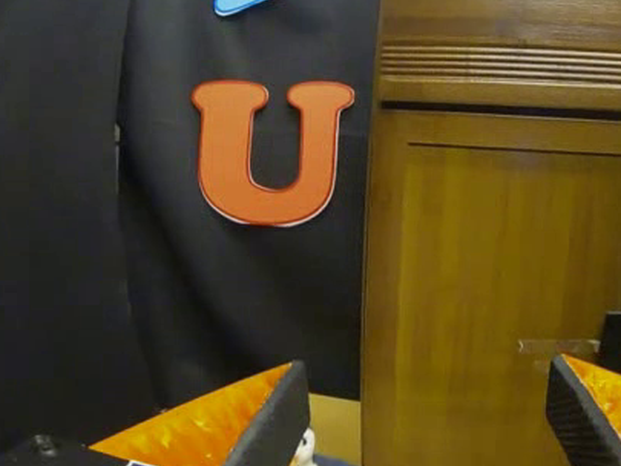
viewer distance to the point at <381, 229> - 428 millimeters.
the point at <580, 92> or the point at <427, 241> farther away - The point at <427, 241>.
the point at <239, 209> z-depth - 890 millimeters.
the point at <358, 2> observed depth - 802 millimeters.
